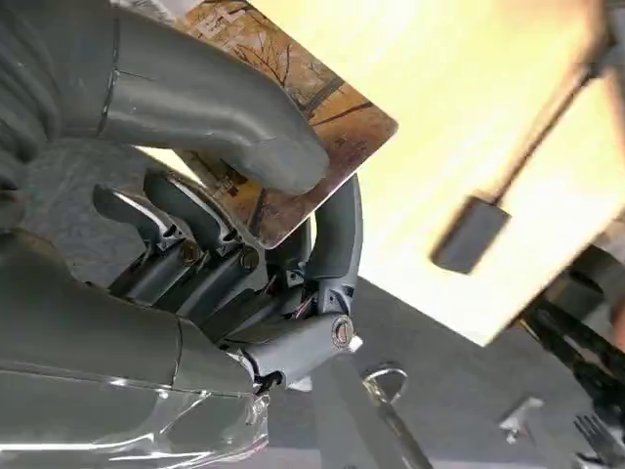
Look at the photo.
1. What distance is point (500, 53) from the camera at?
Around 0.292 m.
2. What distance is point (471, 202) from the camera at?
Around 0.372 m.
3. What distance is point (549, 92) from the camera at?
Around 0.336 m.
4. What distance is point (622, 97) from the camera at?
Around 0.372 m.
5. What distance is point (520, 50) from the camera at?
Around 0.298 m.
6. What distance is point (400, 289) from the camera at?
Around 0.405 m.
